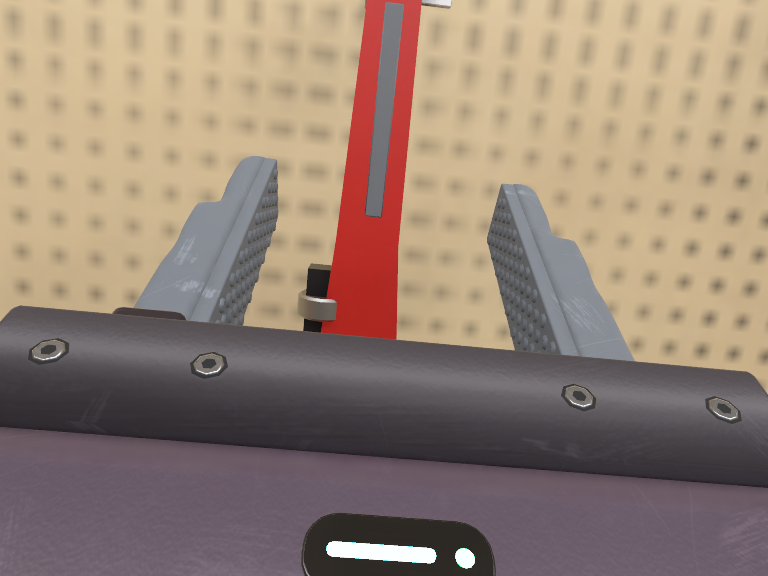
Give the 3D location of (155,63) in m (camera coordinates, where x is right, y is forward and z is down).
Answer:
(-0.149, 0.351, -0.147)

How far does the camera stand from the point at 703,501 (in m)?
0.06

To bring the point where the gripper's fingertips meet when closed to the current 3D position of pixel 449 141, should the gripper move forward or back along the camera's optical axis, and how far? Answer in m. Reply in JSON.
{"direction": "forward", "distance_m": 0.205}

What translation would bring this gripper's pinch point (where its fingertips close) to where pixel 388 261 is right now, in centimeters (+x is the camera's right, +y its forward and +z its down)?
(0.1, 8.8, 1.4)

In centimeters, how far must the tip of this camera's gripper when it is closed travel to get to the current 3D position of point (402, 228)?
21.8

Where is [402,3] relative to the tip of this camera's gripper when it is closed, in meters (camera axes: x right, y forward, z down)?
(0.007, 0.065, -0.094)

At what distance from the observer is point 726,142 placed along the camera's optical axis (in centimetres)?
37.3

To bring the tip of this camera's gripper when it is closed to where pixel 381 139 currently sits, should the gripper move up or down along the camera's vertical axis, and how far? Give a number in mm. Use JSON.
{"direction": "up", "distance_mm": 39}

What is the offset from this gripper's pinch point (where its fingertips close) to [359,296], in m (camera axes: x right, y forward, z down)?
(-0.012, 0.092, 0.030)

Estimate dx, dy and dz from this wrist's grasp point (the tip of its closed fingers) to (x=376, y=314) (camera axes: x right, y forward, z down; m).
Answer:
(-0.004, 0.094, 0.039)

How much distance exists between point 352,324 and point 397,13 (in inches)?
5.45

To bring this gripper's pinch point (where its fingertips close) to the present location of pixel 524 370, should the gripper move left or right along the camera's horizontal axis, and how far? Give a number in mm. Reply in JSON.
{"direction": "right", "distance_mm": 19}

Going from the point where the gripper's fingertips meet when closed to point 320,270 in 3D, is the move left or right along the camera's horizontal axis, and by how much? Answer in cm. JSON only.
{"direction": "left", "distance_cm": 3.1}

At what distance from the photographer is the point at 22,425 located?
6.3 cm

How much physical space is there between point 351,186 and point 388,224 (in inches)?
0.95

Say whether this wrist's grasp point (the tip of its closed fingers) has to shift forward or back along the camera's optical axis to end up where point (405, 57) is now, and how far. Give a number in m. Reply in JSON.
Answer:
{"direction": "forward", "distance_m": 0.070}

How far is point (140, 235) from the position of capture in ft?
1.23

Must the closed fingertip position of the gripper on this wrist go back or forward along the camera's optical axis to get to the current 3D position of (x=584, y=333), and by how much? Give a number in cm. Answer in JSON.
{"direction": "back", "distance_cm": 5.7}

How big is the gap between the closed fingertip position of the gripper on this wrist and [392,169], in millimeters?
84

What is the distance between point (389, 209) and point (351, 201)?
1.8 cm
